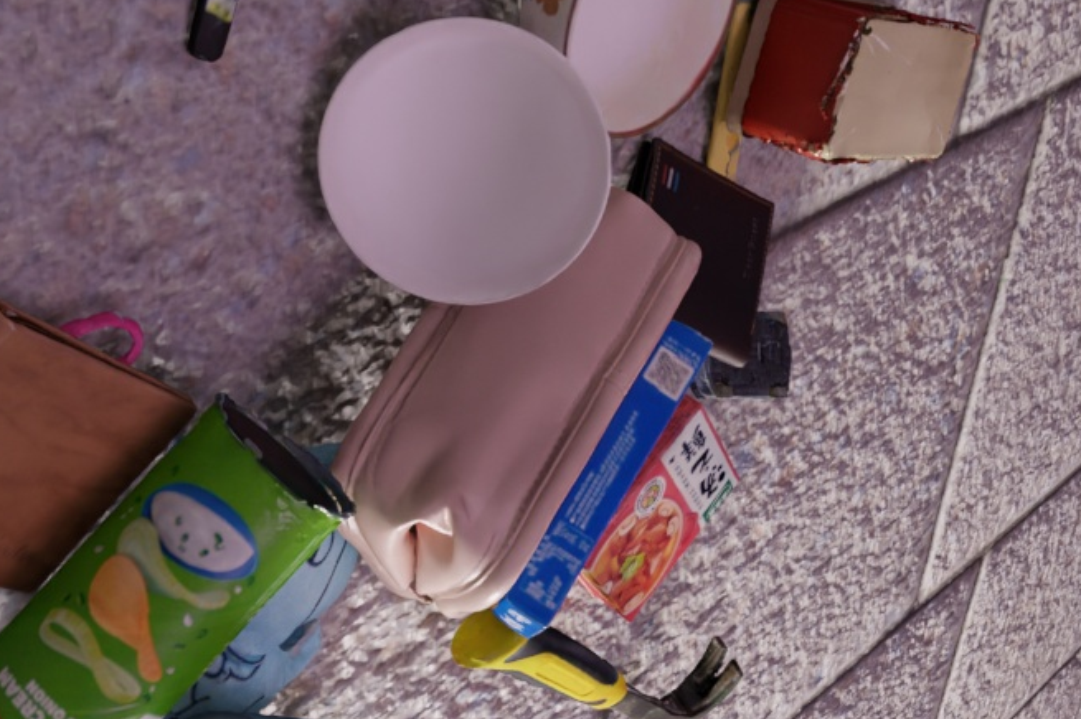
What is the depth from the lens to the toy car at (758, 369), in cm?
90.3
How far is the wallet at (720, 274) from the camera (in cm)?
81.7
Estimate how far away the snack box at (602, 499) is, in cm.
74.2
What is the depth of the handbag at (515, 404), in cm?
72.0
